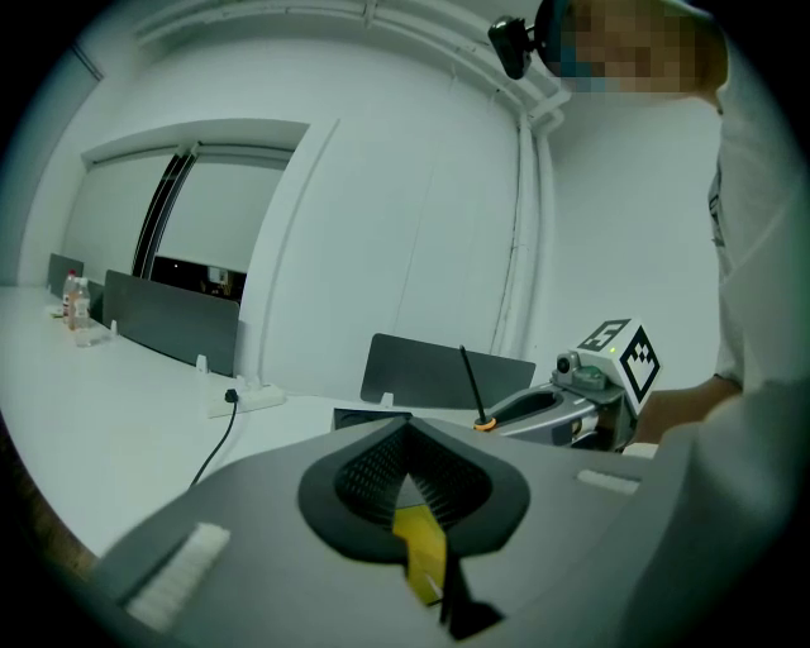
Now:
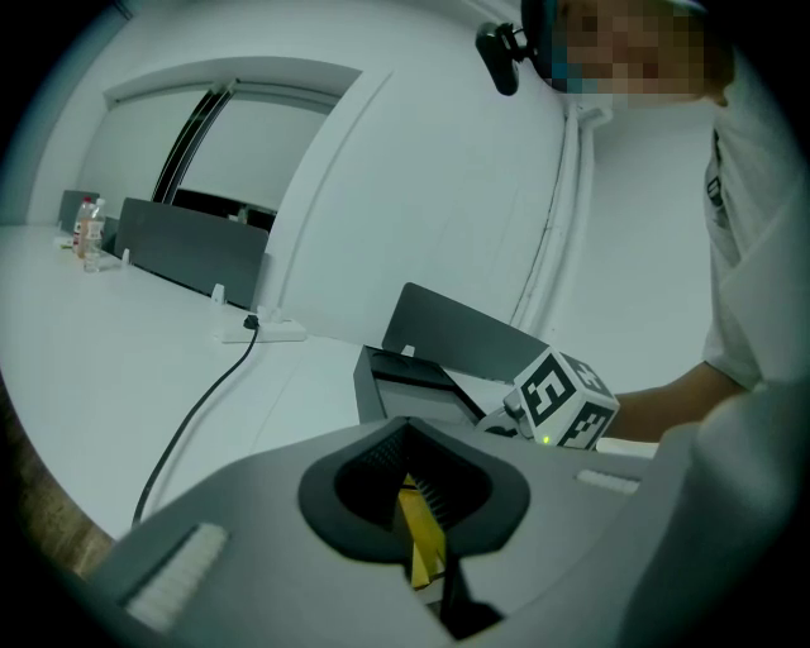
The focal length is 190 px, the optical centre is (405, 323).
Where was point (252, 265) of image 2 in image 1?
[229, 335]
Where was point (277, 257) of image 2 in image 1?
[251, 323]
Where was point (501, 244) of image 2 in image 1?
[469, 274]
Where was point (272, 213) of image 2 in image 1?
[242, 274]
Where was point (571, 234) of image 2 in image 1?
[540, 247]
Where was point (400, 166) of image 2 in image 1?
[356, 216]
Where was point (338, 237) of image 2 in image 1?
[306, 296]
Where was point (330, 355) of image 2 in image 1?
[309, 415]
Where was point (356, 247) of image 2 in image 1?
[324, 303]
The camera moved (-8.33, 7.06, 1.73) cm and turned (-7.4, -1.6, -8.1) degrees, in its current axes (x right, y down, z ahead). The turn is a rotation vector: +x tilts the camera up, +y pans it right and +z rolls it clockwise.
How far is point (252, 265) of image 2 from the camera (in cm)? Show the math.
In image 1: (229, 335)
Lens distortion: too large to triangulate
Estimated depth ≈ 46.2 cm
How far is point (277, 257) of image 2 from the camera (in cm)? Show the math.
In image 1: (251, 323)
Lens distortion: too large to triangulate
Estimated depth ≈ 53.6 cm
